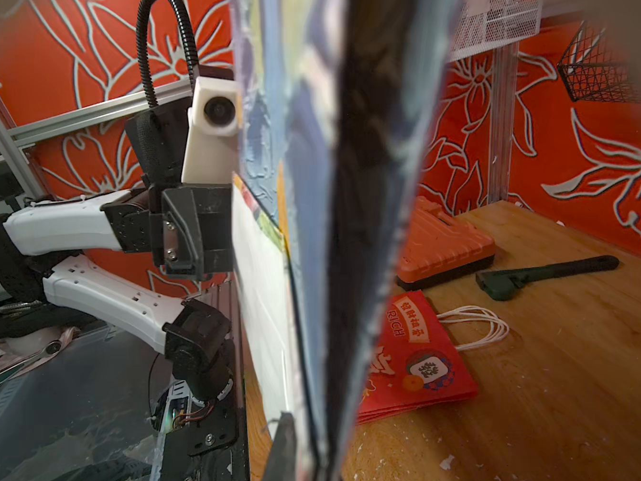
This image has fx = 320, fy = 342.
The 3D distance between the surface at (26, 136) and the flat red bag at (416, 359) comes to 76.7 centimeters.
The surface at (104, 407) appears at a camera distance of 52.9 centimeters.
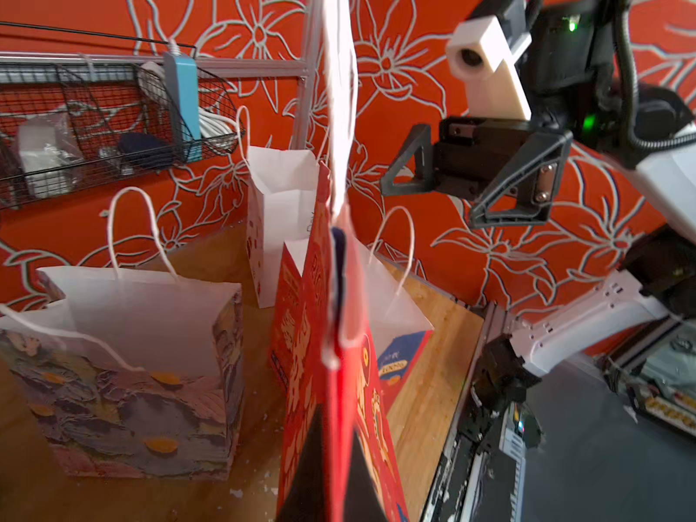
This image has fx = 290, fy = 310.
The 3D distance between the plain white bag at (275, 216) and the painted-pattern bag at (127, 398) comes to 33.2 centimeters.
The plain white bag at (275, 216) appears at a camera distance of 52.9 centimeters.
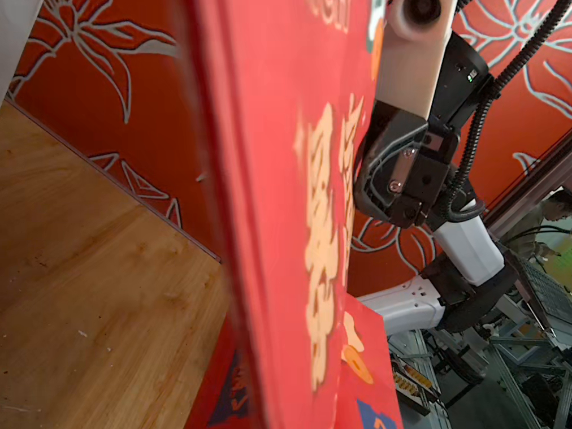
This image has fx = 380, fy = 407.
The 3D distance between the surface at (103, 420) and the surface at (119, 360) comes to 7.4 centimeters.
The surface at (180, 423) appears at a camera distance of 45.0 centimeters.
